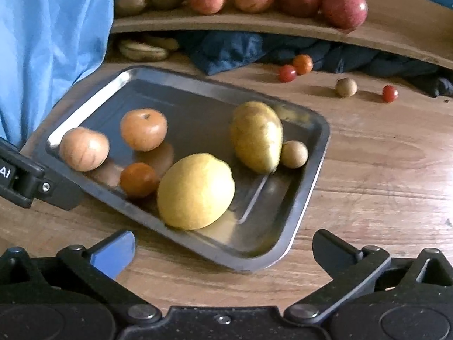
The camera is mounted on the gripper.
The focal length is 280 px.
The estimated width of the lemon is 6.7 cm.
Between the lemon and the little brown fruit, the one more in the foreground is the lemon.
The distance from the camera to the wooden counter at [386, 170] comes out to 26.2 cm.
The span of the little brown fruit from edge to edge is 2.6 cm.
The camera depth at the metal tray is 24.1 cm.
